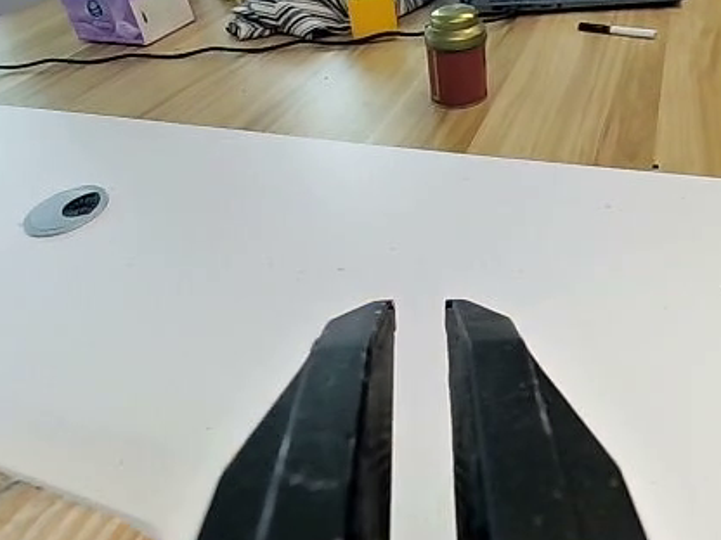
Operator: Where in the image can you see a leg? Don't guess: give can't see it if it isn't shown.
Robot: can't see it
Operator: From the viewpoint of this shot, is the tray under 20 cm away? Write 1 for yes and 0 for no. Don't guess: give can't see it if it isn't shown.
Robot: can't see it
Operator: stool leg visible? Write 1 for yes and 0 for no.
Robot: 0
